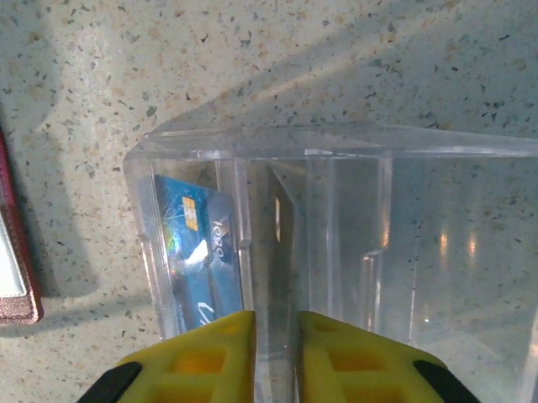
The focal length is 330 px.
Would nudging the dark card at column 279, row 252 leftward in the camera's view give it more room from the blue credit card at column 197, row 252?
no
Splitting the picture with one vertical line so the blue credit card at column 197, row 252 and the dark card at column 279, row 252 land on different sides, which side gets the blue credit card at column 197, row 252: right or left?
left
